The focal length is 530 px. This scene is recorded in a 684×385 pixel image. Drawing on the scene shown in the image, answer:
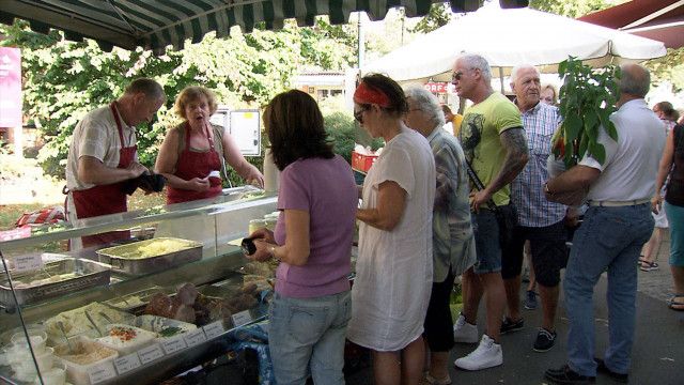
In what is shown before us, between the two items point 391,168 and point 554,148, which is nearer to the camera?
point 391,168

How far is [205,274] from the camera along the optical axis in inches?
110

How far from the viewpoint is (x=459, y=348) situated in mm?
4043

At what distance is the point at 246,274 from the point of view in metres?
3.00

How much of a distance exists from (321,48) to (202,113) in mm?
11208

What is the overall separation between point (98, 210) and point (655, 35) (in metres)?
6.40

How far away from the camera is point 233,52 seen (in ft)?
38.9

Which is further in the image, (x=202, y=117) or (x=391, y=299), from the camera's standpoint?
(x=202, y=117)

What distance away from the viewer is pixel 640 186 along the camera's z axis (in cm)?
317

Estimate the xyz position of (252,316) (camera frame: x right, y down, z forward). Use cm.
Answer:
(-44, 61, 262)

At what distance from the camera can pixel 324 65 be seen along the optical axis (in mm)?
17266

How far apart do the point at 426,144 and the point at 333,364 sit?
1106 mm

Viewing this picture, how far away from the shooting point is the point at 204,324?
2.45 m

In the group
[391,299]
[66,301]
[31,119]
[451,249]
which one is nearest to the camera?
[66,301]

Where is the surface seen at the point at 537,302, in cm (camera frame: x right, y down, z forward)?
(187, 105, 510)

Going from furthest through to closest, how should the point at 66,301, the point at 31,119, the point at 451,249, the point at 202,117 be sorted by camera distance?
1. the point at 31,119
2. the point at 202,117
3. the point at 451,249
4. the point at 66,301

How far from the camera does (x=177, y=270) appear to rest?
2.61 metres

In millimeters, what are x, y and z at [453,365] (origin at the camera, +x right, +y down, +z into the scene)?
(785, 1214, 3738)

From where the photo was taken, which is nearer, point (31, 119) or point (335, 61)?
point (31, 119)

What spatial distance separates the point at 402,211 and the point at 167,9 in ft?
7.68

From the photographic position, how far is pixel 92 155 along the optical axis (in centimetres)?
328

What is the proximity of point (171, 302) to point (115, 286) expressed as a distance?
0.29 metres

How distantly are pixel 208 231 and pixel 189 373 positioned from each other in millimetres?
840
